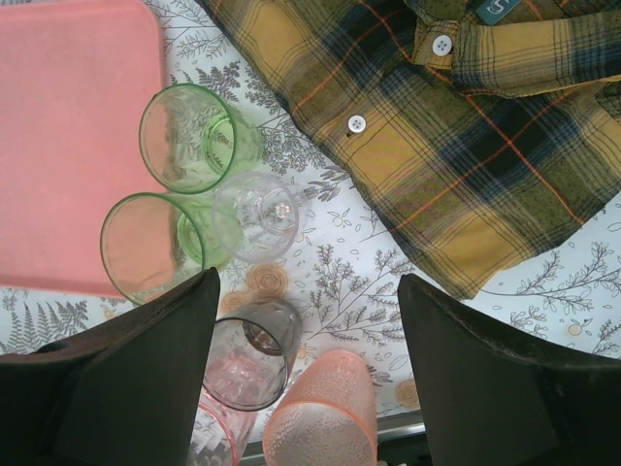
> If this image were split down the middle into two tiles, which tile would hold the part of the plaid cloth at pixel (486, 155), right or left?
right
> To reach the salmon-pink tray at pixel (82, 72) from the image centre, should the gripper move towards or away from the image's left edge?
towards
